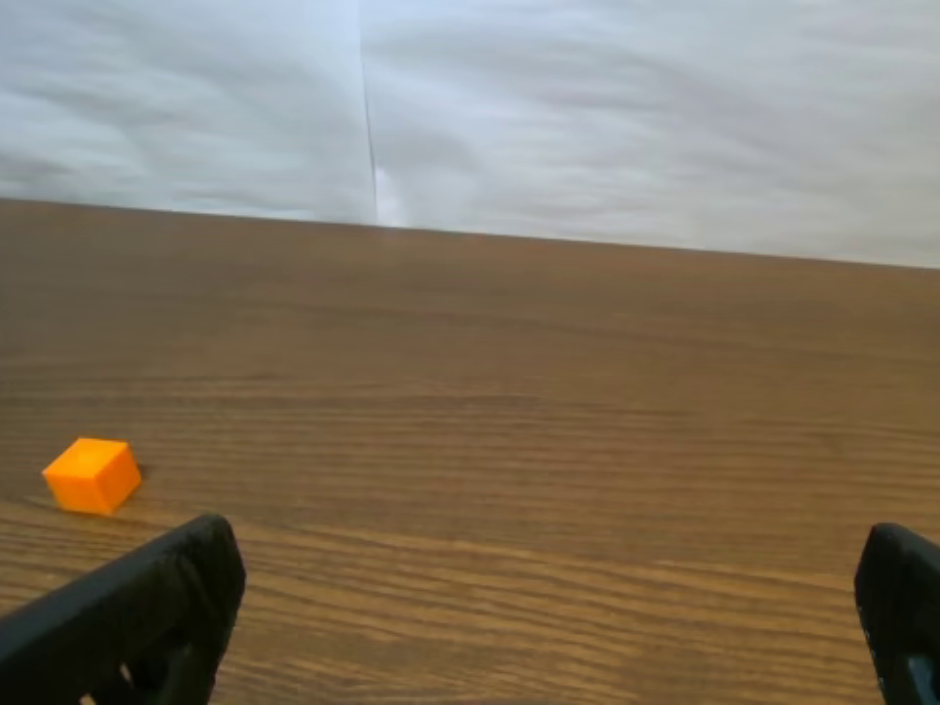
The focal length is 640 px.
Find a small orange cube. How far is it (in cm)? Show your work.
Location: (93, 472)
Endpoints: (69, 447), (120, 503)
Size in pixels = √((120 − 69)² + (503 − 447)²) = 76 px
Physical size ≈ 3.9 cm
Distance = focal length × physical size / size in pixels = 640 × 3.9 / 76 = 32.8 cm
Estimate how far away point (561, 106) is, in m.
0.566
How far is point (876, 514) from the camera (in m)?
0.342
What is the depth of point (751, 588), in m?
0.298
